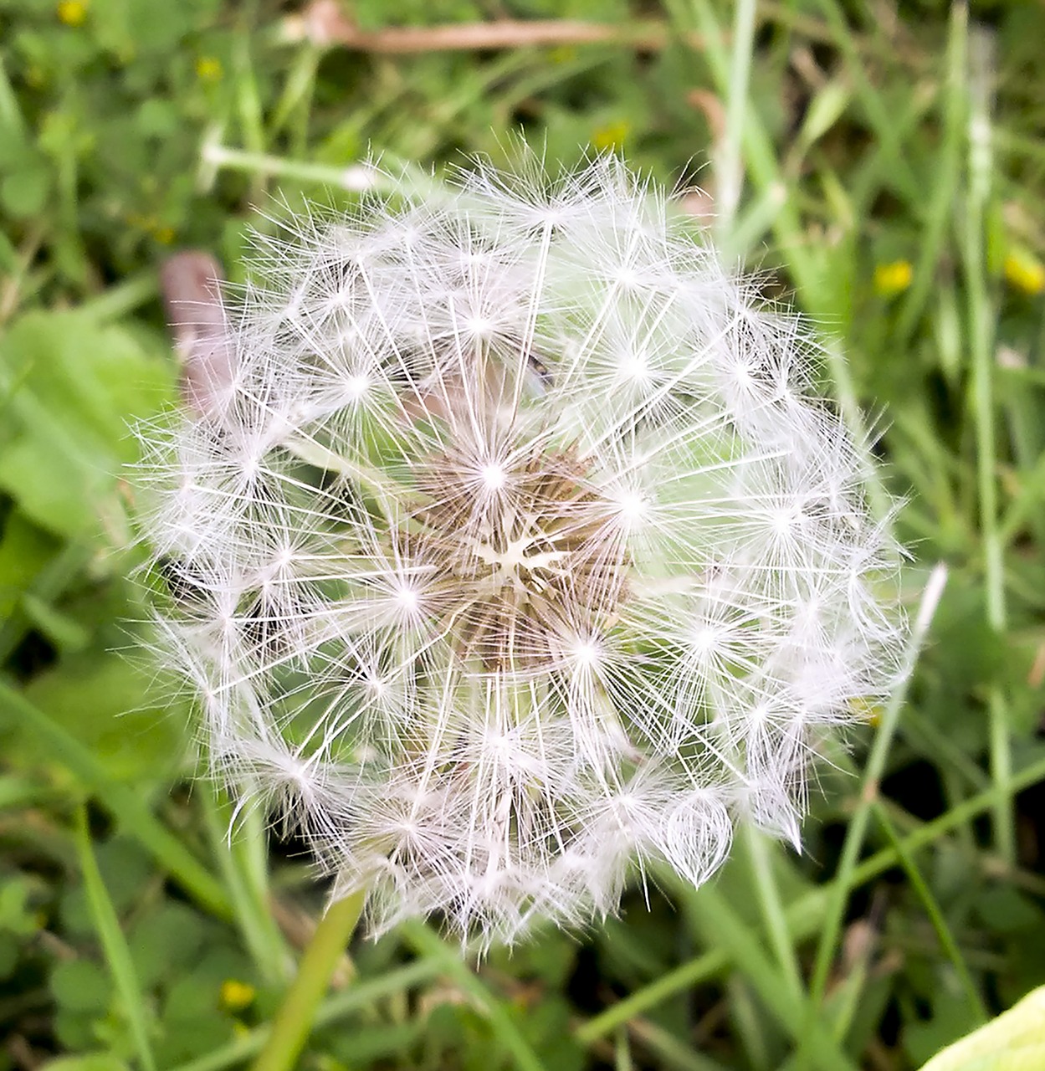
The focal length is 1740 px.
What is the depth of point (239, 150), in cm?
14.1
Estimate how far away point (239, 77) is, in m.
0.14
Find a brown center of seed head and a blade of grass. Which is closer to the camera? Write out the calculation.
Brown center of seed head: at (517, 554), depth ≈ 10.0 cm
Blade of grass: at (987, 415), depth ≈ 14.0 cm
Compare the depths: 10.0 < 14.0
Answer: brown center of seed head
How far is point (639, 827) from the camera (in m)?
0.10
